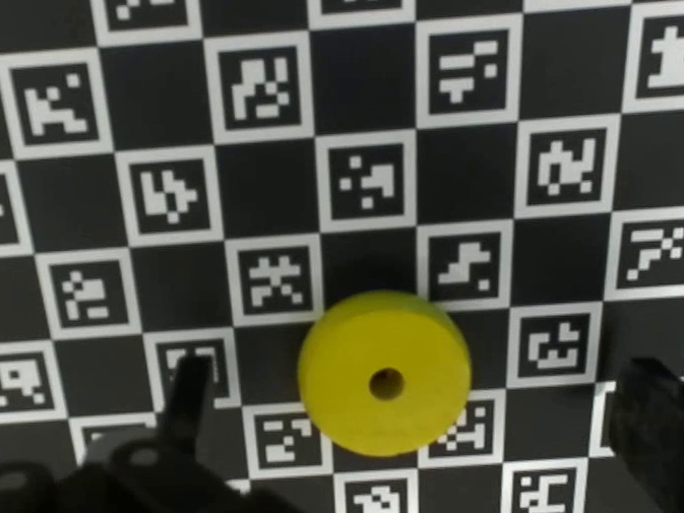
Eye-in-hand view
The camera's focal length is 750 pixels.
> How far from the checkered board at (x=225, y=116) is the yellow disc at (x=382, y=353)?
5.7cm
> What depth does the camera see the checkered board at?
14.5cm
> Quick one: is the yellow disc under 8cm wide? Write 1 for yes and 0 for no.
1
